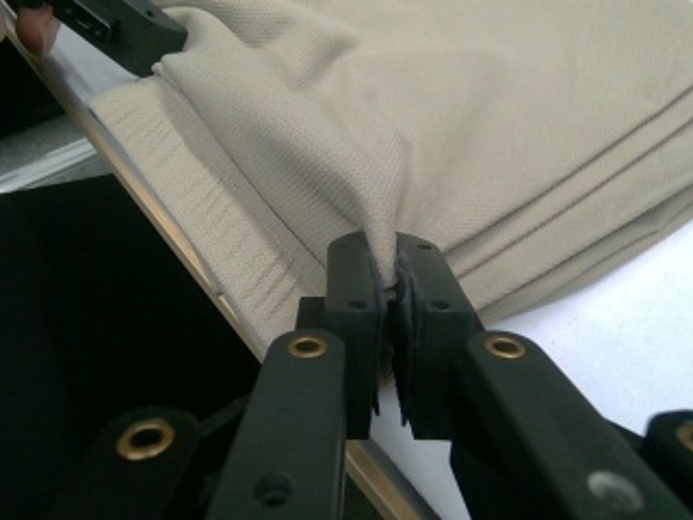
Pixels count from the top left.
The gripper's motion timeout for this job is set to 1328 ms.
> Can you tell how far point (429,196) is from the camera? Use cm. Round it. Return JSON.
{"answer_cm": 13}
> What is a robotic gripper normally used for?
Grasping and holding objects
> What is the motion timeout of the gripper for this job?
1328 ms
> Find the depth of point (676,42). Use cm. Round it. Return JSON.
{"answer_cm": 18}
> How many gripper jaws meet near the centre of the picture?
Two
> In this picture, how far from the camera is the point located at (533,98)? Use cm. Round it. Return JSON.
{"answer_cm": 16}
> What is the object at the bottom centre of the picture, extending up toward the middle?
A black gripper
> Relative to point (325,388), how far back does point (527,178) sit? Use cm. Round it. Return JSON.
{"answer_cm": 7}
